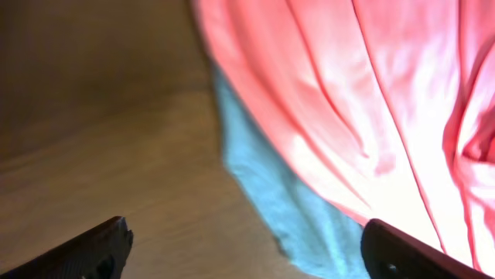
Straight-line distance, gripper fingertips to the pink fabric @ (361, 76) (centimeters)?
About 16 cm.
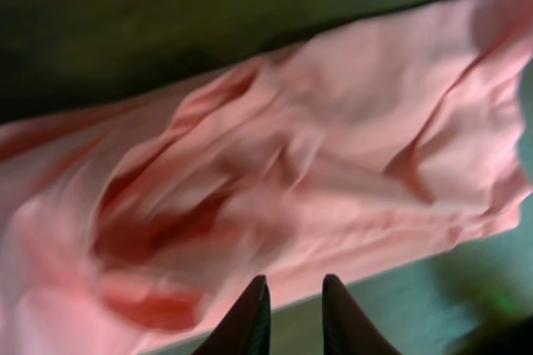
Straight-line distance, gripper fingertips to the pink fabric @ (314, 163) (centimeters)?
About 12 cm.
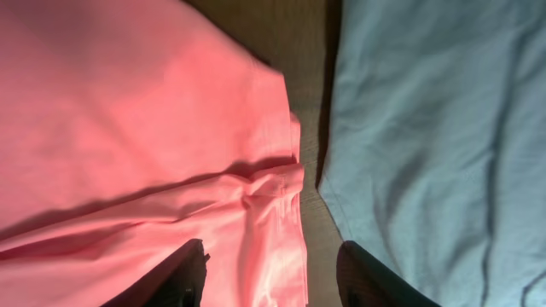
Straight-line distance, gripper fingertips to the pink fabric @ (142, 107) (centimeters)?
About 14 cm.
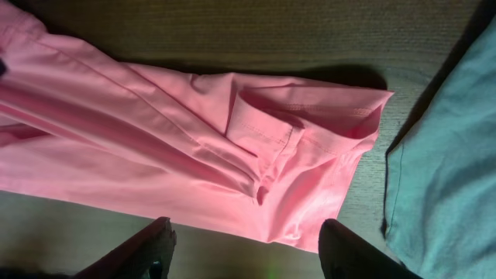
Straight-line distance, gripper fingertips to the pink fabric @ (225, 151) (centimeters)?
About 12 cm.
